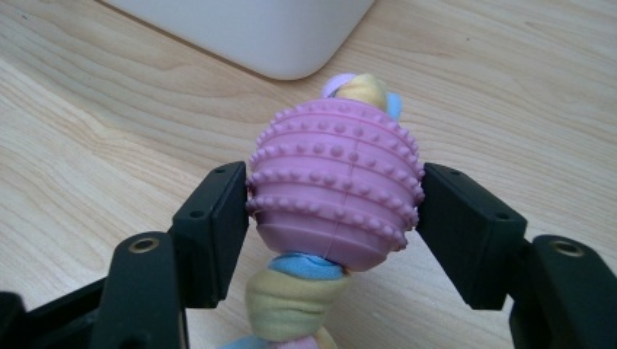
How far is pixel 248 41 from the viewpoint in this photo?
18.1 centimetres

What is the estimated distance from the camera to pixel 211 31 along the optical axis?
0.190 meters

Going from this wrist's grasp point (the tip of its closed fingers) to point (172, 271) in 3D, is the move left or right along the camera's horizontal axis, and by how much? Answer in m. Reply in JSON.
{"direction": "left", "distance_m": 0.034}

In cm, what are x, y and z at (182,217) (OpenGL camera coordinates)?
(-2.7, -0.9, -6.7)

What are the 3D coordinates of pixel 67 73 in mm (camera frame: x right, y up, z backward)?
(-165, 69, -215)

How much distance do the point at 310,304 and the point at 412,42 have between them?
0.217m

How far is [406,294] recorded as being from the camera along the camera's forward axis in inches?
6.12

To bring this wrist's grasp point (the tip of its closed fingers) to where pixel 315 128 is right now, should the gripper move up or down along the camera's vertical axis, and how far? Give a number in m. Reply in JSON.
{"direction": "up", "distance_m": 0.017}

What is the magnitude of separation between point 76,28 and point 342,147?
0.263 m

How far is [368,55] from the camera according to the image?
22.5 centimetres

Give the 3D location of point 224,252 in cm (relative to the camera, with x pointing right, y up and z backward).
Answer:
(-1.9, -1.8, -7.3)

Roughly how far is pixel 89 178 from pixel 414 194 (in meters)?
0.183

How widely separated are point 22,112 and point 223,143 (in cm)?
13.3

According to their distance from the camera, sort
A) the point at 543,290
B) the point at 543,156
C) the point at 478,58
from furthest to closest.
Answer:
the point at 478,58, the point at 543,156, the point at 543,290

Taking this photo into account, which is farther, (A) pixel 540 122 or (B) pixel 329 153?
(A) pixel 540 122

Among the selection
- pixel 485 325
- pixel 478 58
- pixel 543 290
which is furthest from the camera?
pixel 478 58

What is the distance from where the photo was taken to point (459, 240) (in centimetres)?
7.7

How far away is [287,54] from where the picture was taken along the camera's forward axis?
0.182 m

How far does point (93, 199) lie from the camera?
0.577 ft

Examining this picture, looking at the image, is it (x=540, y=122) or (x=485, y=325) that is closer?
(x=485, y=325)

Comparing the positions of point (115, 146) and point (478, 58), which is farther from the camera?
point (478, 58)

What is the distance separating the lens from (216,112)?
0.202 m

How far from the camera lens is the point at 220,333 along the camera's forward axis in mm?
148

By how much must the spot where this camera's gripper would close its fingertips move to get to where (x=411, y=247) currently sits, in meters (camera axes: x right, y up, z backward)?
(0.045, -0.032, -0.053)

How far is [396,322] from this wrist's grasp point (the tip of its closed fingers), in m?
0.082

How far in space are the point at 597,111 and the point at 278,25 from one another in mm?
212

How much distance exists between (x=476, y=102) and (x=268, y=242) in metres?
0.188
